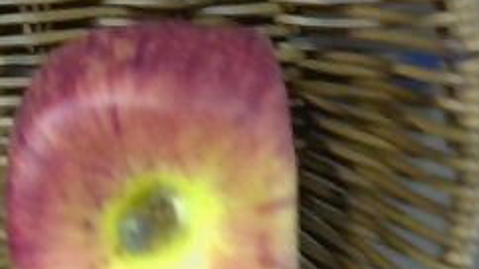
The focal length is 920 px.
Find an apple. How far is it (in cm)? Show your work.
Location: (149, 147)
Edges: (6, 199), (295, 199)
Span in pixels = 295 - 6 = 289 px
Real span ≈ 5.7 cm
Distance = focal length · real span / span in pixels = 920 · 5.7 / 289 = 18.1 cm
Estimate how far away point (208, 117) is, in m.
0.173
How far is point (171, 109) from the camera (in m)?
0.174
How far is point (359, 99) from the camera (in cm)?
22.3
